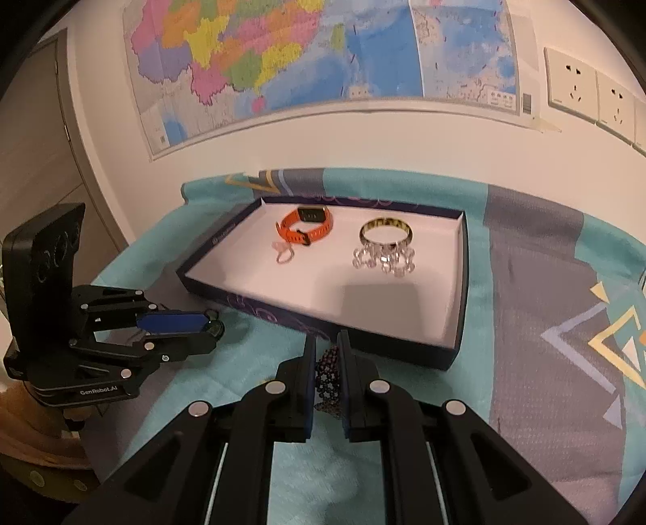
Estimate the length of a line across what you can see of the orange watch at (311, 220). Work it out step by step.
True span ≈ 6.9 cm
Endpoints: (282, 238), (329, 211)
Apparent span = sqrt((329 - 282)^2 + (238 - 211)^2) = 54 px
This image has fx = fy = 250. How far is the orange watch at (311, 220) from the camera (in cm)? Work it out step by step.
Depth = focal length * true span / apparent span = 250 * 6.9 / 54 = 31.9 cm
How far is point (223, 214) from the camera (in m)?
0.420
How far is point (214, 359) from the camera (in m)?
0.199
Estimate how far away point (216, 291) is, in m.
0.229
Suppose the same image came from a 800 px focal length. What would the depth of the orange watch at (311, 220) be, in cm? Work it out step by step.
Depth = focal length * true span / apparent span = 800 * 6.9 / 54 = 102.2 cm
